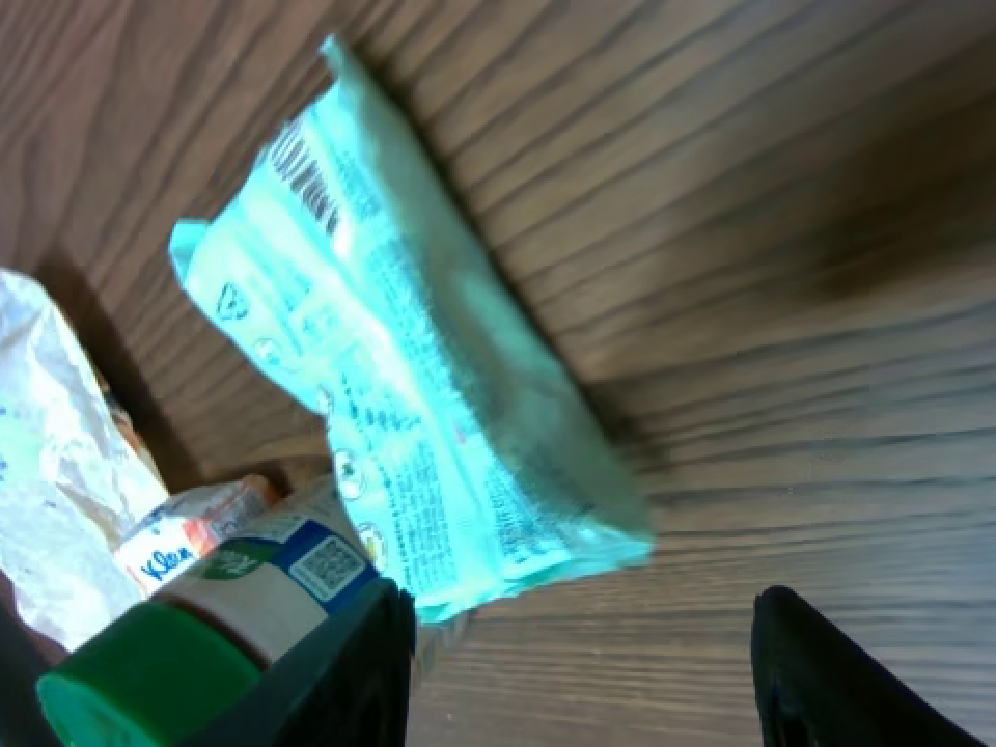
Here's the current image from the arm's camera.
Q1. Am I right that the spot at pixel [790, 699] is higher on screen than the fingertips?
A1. No.

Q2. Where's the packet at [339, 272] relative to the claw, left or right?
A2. Left.

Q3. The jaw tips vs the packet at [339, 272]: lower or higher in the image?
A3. Lower.

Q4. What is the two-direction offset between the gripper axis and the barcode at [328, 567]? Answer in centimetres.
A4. Left: 6.8 cm / down: 4.3 cm.

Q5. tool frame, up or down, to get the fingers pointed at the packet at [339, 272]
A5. Up.

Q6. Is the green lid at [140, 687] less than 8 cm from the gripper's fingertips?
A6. No.

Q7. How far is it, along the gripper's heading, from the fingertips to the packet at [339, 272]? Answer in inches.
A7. 2.5 in.

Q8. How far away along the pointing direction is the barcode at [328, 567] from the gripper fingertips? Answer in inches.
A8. 2.4 in.

